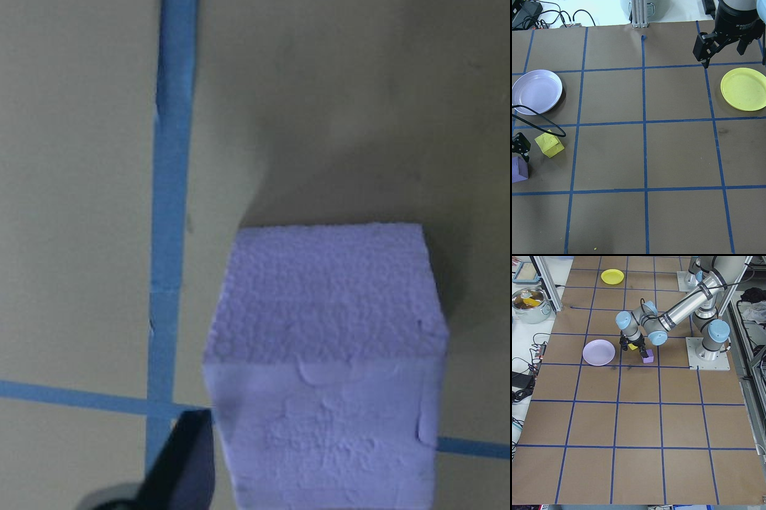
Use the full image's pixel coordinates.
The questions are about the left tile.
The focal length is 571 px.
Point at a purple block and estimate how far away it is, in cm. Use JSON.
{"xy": [323, 351], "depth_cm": 13.4}
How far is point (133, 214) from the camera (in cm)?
17.9
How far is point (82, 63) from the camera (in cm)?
15.3
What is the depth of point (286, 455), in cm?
14.7
